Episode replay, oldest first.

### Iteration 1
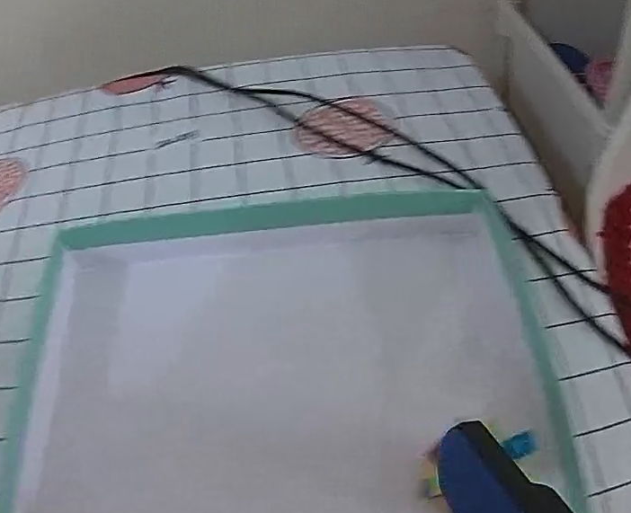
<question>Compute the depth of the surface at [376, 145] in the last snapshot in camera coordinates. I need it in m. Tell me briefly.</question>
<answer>Close to 0.351 m.</answer>
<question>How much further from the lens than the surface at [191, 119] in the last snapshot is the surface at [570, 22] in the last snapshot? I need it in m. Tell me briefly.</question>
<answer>About 0.113 m.</answer>

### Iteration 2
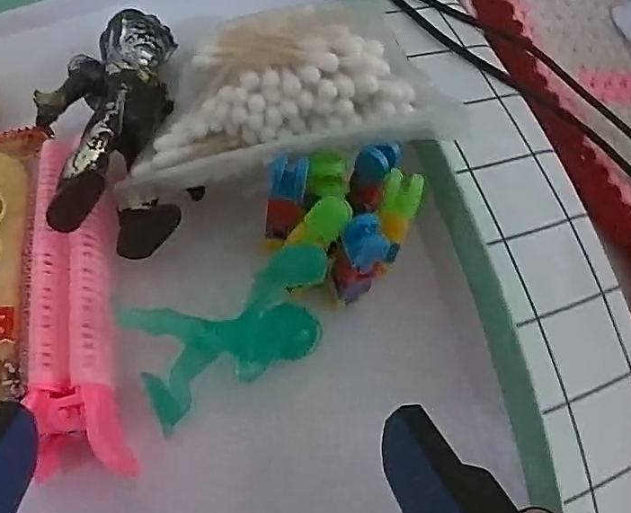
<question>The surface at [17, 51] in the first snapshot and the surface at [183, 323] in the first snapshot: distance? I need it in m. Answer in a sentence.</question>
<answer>I'd say 0.375 m.</answer>
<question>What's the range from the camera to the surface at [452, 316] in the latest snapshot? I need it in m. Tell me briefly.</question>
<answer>0.166 m.</answer>
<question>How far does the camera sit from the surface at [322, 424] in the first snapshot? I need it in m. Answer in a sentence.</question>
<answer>It's about 0.233 m away.</answer>
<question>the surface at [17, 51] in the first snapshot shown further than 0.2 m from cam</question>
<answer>Yes.</answer>
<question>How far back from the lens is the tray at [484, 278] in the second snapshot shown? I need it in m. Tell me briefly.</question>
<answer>Depth: 0.147 m.</answer>
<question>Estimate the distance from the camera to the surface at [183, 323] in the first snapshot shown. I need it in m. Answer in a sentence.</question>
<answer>The camera is 0.267 m from the surface at [183, 323] in the first snapshot shown.</answer>
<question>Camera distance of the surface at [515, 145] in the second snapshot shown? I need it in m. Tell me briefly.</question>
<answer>0.203 m, roughly.</answer>
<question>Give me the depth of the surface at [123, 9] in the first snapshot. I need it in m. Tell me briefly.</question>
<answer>Around 0.450 m.</answer>
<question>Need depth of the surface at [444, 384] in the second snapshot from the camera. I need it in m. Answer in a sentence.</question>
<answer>I'd say 0.157 m.</answer>
